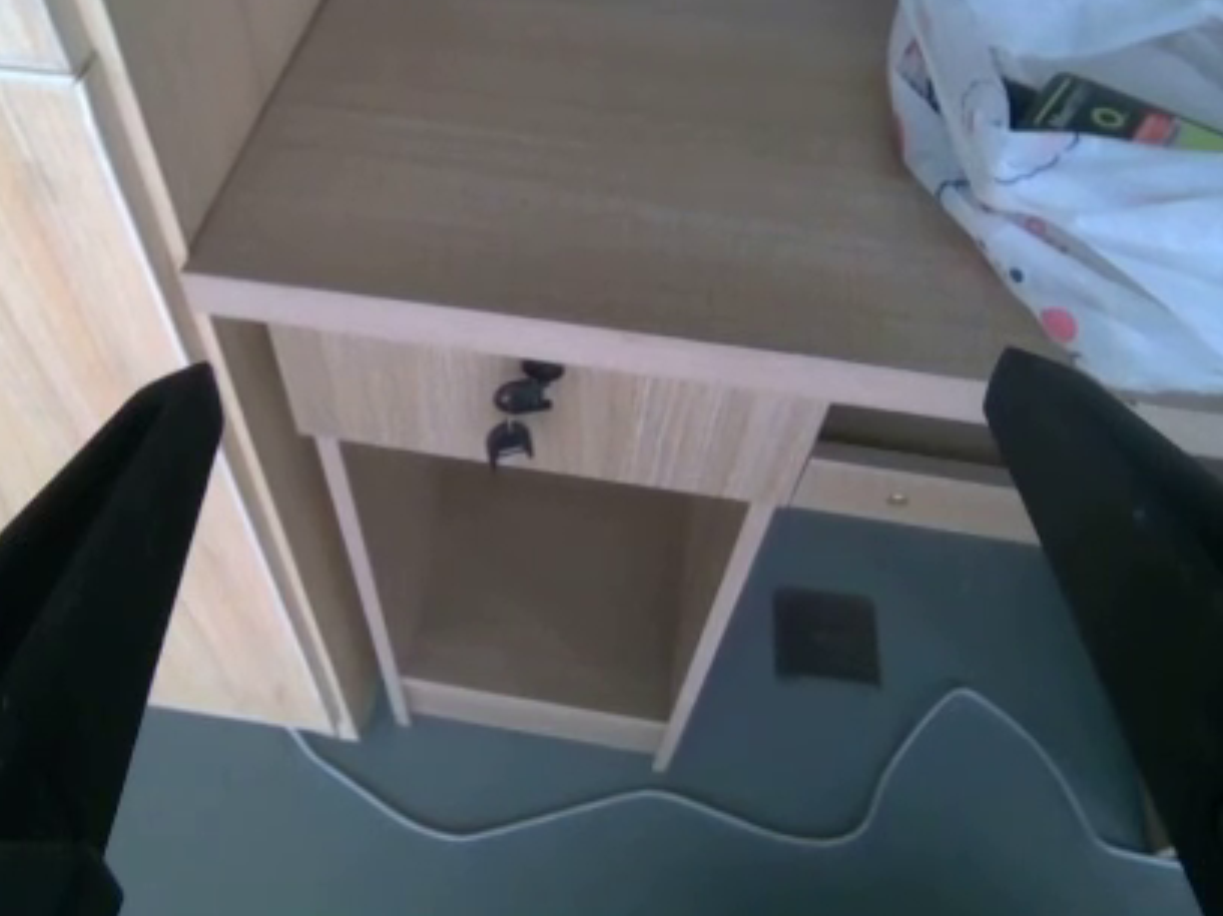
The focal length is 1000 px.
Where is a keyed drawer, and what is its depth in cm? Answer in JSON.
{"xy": [644, 430], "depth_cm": 53.3}
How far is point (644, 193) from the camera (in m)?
0.511
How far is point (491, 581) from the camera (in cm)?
98.7
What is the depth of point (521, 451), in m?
0.532
